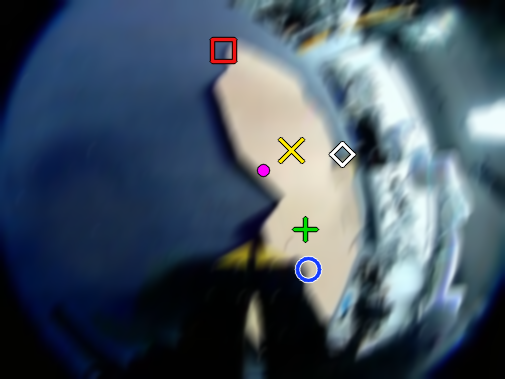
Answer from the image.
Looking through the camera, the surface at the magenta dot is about 12.8 cm away.
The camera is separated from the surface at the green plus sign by 16.0 cm.
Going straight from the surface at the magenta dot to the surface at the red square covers 14.0 cm.
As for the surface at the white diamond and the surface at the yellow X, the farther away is the surface at the white diamond.
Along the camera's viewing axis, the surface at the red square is 13.4 cm out.
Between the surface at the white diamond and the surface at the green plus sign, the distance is 30.9 cm.
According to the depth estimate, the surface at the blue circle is 15.2 cm from the camera.
